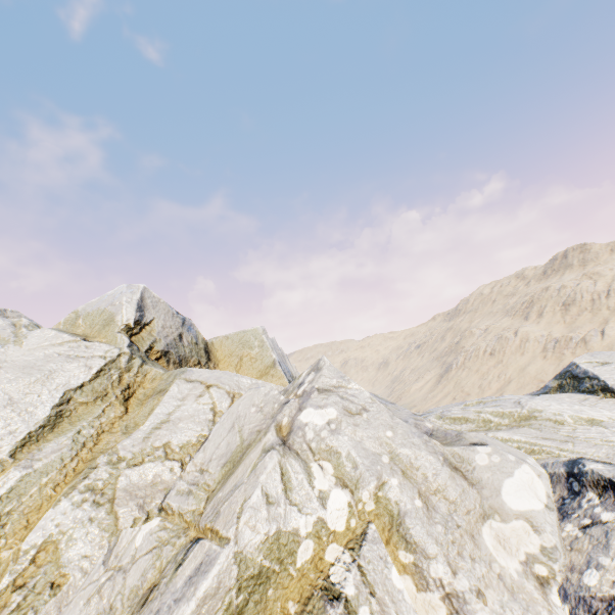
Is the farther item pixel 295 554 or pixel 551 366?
pixel 551 366

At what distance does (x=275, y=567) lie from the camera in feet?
14.2

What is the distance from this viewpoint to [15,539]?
7372 millimetres

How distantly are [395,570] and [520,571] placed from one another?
4.78ft

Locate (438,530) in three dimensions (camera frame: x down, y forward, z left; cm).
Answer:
(296, 430, -173)

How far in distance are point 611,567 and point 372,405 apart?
3700mm

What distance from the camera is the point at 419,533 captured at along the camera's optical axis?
428cm

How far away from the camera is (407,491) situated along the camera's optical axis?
4.82 meters

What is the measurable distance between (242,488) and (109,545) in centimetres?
408

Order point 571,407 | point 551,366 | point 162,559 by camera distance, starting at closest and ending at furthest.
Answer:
point 162,559 < point 571,407 < point 551,366

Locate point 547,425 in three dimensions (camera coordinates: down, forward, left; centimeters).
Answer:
(409, 1119, -824)

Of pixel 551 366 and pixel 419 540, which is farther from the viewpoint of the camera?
pixel 551 366

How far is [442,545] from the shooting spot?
414 cm

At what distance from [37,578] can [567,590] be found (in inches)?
371

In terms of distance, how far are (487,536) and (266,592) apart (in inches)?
117

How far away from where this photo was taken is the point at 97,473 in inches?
328

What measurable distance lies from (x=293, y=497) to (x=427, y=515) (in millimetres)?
1883

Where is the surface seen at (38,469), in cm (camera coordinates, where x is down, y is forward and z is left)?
(406, 820, 672)

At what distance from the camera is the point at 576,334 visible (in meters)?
57.0

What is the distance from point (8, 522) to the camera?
24.4ft

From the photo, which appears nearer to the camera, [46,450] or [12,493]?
[12,493]

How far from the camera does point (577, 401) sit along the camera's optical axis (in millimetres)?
12553

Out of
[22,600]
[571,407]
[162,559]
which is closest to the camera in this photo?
[162,559]
